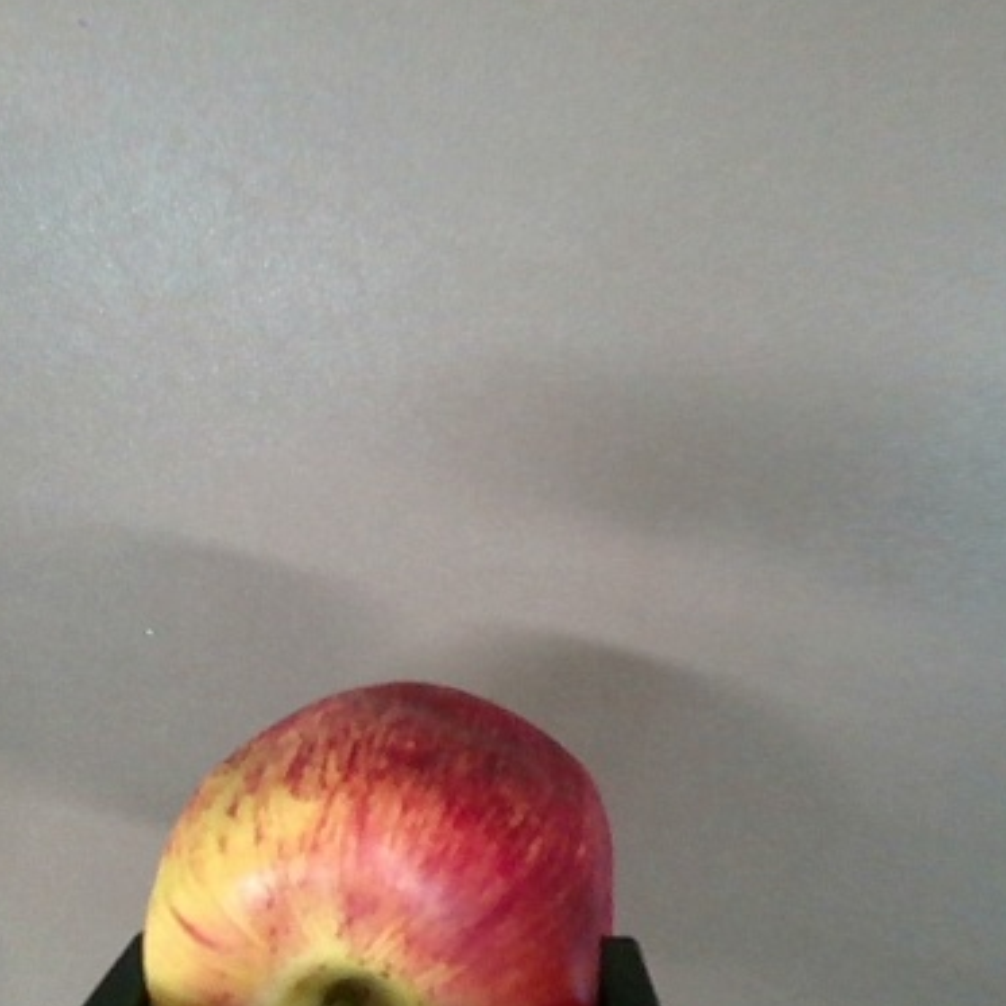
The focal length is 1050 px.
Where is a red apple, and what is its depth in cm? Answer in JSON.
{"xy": [381, 907], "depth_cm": 12.9}
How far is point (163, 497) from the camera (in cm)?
23.1
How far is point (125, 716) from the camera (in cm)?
24.4
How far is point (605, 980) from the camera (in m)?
0.145
